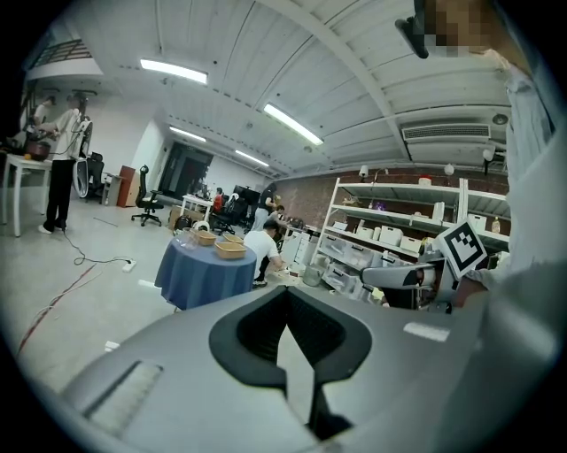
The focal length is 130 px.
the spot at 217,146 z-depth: 13 ft
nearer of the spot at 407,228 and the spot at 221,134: the spot at 407,228
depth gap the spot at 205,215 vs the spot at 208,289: 6 ft
